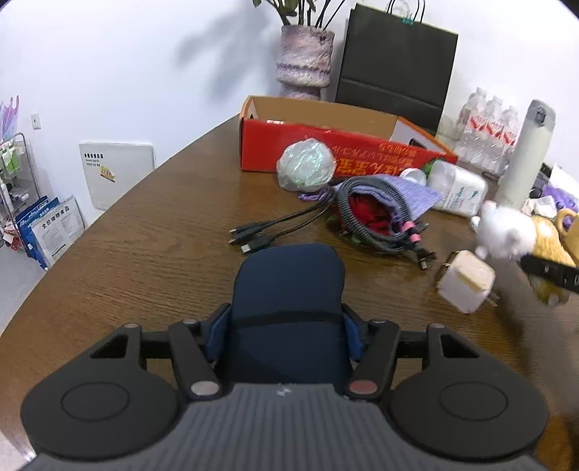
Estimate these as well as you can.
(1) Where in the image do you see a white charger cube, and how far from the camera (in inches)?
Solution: (467,286), 7.2 in
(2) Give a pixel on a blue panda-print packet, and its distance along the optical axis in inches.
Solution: can't see any blue panda-print packet
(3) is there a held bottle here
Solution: no
